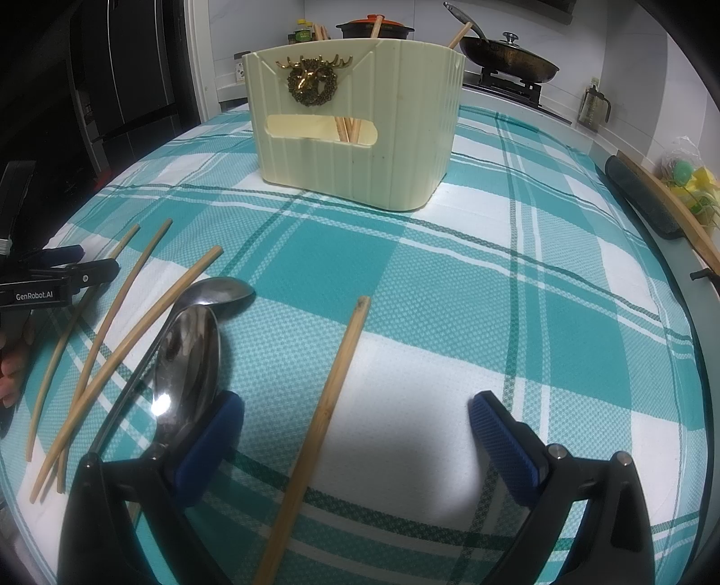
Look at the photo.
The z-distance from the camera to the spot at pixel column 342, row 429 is 4.1 inches.
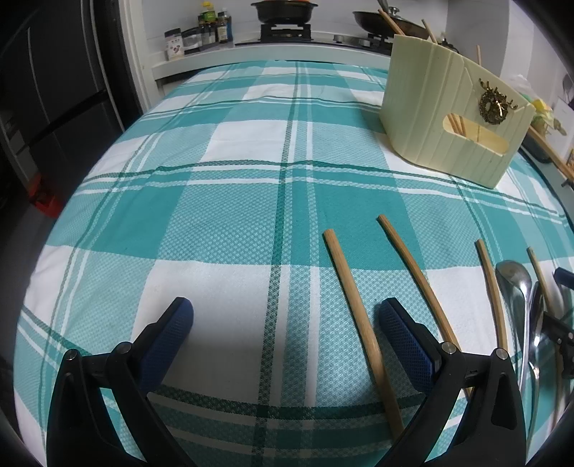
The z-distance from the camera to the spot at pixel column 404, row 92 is 6.2 inches.
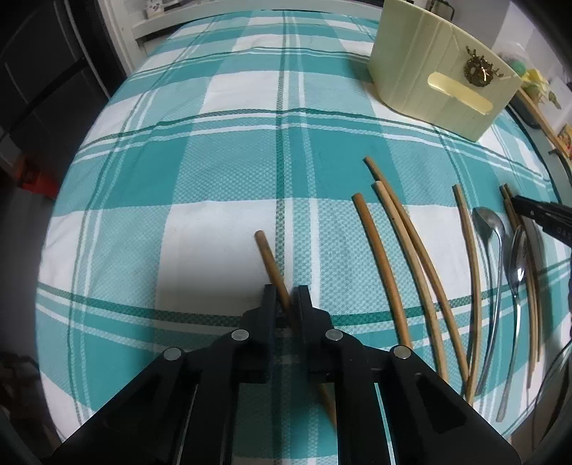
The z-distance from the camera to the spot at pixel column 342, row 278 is 5.0 inches.
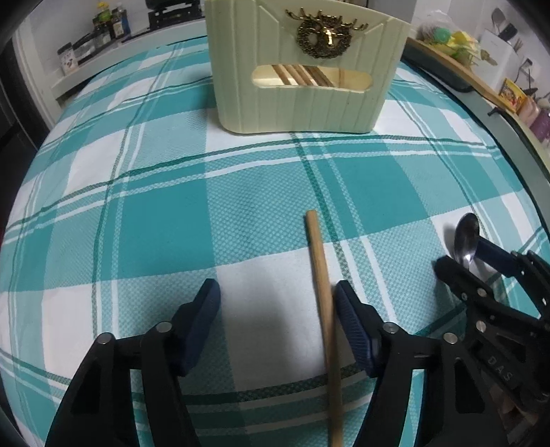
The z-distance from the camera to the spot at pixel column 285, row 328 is 4.3 inches.
